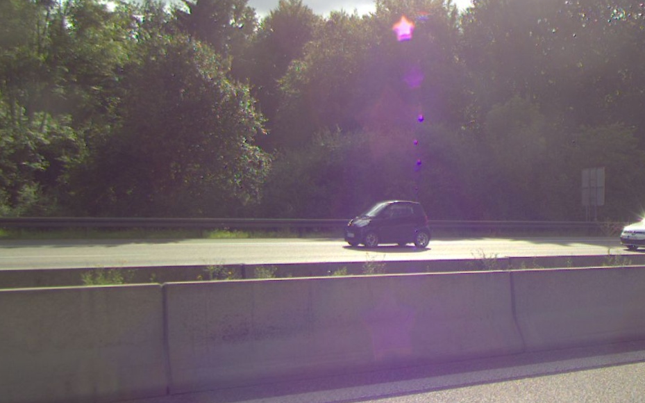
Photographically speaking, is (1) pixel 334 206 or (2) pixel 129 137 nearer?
(2) pixel 129 137

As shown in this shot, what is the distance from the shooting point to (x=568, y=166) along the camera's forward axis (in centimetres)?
4157

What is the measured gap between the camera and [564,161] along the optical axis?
4172 centimetres

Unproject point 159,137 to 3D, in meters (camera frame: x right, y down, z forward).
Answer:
(-7.05, -2.72, 31.34)

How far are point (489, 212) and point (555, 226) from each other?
3970 mm

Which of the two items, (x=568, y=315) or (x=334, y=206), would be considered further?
(x=334, y=206)

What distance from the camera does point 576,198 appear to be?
40.2 m

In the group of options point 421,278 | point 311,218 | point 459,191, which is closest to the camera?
point 421,278

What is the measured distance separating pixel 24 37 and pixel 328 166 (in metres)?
14.3

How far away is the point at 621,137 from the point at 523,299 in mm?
38779

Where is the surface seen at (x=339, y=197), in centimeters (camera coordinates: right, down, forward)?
(93, -17, 3502)

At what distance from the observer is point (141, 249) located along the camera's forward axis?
18652mm

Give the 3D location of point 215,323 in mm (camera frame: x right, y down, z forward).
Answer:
(-864, 966, 5803)

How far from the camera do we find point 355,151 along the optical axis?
36297mm

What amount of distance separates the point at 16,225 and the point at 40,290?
21.6m

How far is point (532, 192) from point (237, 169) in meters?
18.3

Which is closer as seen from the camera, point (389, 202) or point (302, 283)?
point (302, 283)

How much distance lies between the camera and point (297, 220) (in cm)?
2810

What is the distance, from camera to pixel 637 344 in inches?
271

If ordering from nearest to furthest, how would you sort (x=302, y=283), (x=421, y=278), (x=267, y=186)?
(x=302, y=283), (x=421, y=278), (x=267, y=186)

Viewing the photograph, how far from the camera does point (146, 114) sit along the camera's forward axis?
32290 millimetres

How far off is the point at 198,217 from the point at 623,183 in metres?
27.0

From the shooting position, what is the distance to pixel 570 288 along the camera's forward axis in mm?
7348
